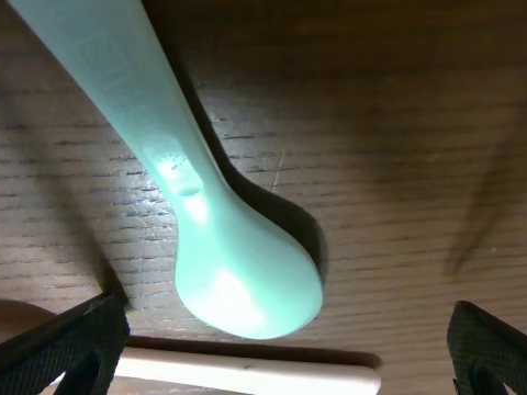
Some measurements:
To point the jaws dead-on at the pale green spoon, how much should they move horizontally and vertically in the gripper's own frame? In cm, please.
0.8 cm to the left and 2.1 cm up, roughly.
